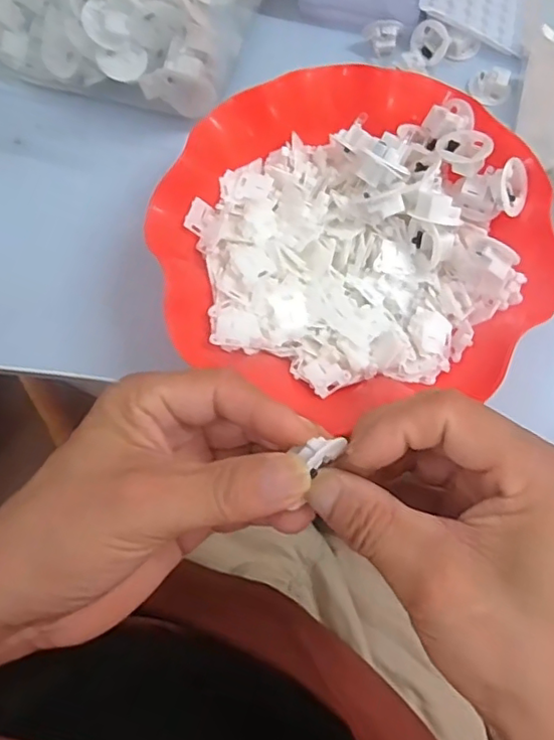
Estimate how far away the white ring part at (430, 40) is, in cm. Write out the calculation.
Edges: (443, 24), (414, 55)
Actual size ≈ 3.3 cm
Apparent size = sqrt((443 - 414)^2 + (55 - 24)^2) = 42 px
Focal length ≈ 580 px
Depth = focal length * actual size / apparent size = 580 * 3.3 / 42 = 45.6 cm
